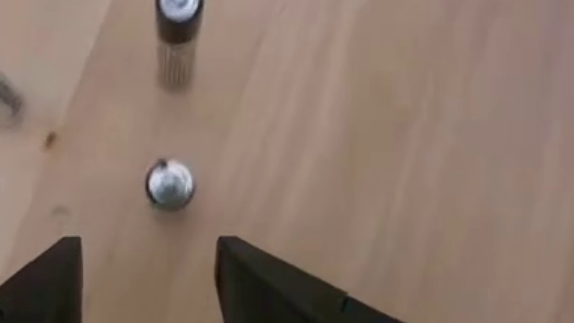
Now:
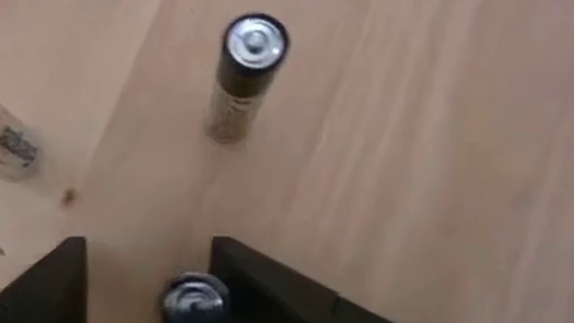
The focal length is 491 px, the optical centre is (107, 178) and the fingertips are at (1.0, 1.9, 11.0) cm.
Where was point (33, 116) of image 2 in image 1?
[18, 74]
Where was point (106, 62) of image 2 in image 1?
[76, 30]
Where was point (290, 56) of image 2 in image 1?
[206, 9]
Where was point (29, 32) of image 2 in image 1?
[13, 8]
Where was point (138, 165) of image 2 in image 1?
[105, 111]
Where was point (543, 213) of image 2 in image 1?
[420, 133]
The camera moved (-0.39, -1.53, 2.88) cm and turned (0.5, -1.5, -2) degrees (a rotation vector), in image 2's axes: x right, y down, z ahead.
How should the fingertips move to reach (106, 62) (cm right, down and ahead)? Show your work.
Match in image 1: (76, 30)
Lens distortion: small
With the camera's turn undone = (76, 30) rotated by (-0.5, 1.5, 2) degrees = (94, 34)
Disparity in y = 34 − 62 = -28 px
Pixels from centre = 34 − 178 = -144 px
Depth = (focal length × move down − pixels from centre × move ahead) ÷ disparity = (491 × (-1.53) − (-144) × 2.88) ÷ (-28) = (-751.23 − (-414.72)) ÷ (-28) = -336.51 ÷ (-28) = 12.0 cm
Right of the camera = (x − centre x) × depth ÷ focal length = (106 − 107) × 12.0 ÷ 491 = 0.0 cm
Down from the camera = (y − centre y) × depth ÷ focal length = (62 − 178) × 12.0 ÷ 491 = -2.8 cm
From the fingertips = (right, down, depth) − fingertips = (0.0, -2.8, 12.0) − (1.0, 1.9, 11.0) = (-1.0, -4.7, 1.0) cm
Between the fingers? no
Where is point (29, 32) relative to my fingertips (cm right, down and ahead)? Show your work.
Match in image 1: (13, 8)
Lens distortion: small
With the camera's turn undone = (13, 8) rotated by (-0.5, 1.5, 2) degrees = (32, 11)
Disparity in y = 11 − 32 = -21 px
Pixels from centre = 11 − 178 = -167 px
Depth = (focal length × move down − pixels from centre × move ahead) ÷ disparity = (491 × (-1.53) − (-167) × 2.88) ÷ (-21) = (-751.23 − (-480.96)) ÷ (-21) = -270.27 ÷ (-21) = 12.9 cm
Right of the camera = (x − centre x) × depth ÷ focal length = (29 − 107) × 12.9 ÷ 491 = -2.0 cm
Down from the camera = (y − centre y) × depth ÷ focal length = (32 − 178) × 12.9 ÷ 491 = -3.8 cm
From the fingertips = (right, down, depth) − fingertips = (-2.0, -3.8, 12.9) − (1.0, 1.9, 11.0) = (-3.0, -5.7, 1.9) cm
Between the fingers? no
